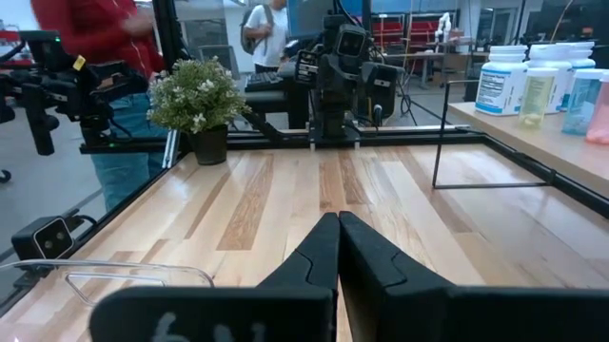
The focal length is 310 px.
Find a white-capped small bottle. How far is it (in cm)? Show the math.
Position in the image: (504, 70)
Edge pixels: (496, 114), (508, 46)
Size in pixels = √((508 - 496)² + (114 - 46)²) = 69 px
Actual size ≈ 8.1 cm
Distance from the camera = focal length × actual size / size in pixels = 310 × 8.1 / 69 = 36.4 cm
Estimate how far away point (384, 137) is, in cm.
76.1
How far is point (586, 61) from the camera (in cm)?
38.1
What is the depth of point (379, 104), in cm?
58.1
